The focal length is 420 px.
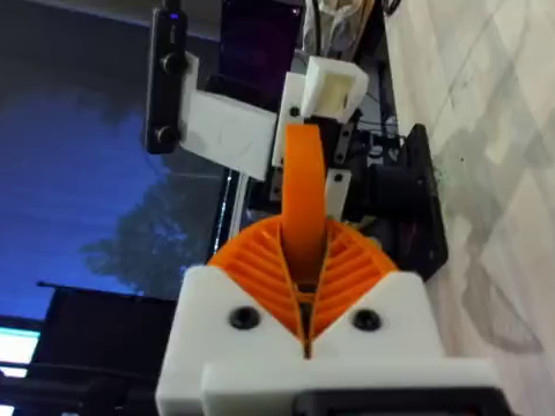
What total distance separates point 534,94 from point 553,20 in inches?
2.31

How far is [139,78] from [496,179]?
311.4 centimetres

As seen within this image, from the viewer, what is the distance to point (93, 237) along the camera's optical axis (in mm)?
2429

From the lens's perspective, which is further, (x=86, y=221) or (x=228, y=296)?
(x=86, y=221)

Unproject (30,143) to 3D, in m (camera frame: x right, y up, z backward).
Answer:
(-1.497, 0.391, -2.626)

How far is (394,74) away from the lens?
2.264 feet

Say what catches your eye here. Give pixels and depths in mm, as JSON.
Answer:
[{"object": "wedge", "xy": [304, 173], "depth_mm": 185}]

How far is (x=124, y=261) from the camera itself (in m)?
2.400

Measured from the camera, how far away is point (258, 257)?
0.172 m

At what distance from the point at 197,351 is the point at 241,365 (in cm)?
2.0

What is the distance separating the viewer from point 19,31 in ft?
9.923

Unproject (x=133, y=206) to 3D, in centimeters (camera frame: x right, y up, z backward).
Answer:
(-86.0, 1.1, -257.3)

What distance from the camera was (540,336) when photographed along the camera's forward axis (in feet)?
0.923

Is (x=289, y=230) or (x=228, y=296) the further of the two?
(x=289, y=230)

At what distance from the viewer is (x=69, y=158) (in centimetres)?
263.5

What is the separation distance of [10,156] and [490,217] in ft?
9.281

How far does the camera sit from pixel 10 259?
7.499 ft

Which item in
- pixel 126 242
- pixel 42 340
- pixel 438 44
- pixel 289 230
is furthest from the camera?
pixel 126 242
